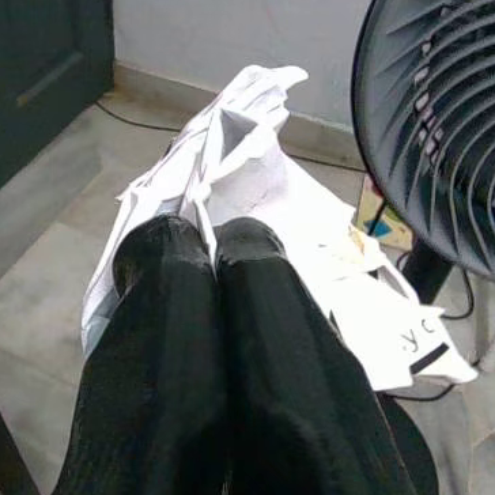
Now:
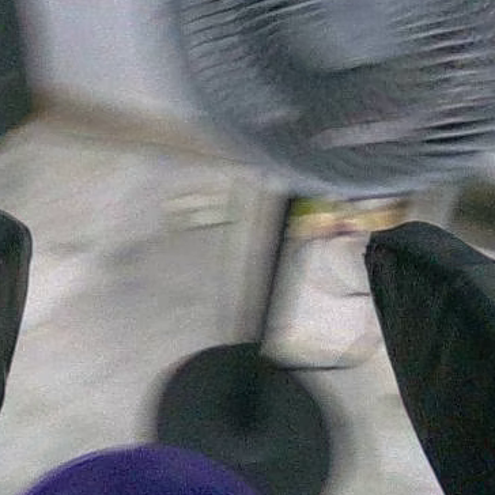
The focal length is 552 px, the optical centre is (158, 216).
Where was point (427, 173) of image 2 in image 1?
out of view
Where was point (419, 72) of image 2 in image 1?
out of view
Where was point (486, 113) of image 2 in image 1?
out of view
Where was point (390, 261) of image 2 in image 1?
on the gripper
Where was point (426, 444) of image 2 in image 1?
on the gripper
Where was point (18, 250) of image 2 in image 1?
on the gripper
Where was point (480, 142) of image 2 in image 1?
out of view
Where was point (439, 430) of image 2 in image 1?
on the gripper
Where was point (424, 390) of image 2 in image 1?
on the gripper
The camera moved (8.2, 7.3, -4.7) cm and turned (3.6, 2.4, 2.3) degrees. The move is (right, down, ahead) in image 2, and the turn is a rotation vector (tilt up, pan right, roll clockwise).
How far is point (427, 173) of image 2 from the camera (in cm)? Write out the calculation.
Match in image 1: out of view, so can't triangulate
Depth by eye ≈ 35.0 cm
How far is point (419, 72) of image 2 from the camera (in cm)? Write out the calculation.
Match in image 1: out of view, so can't triangulate
Depth by eye ≈ 32.6 cm
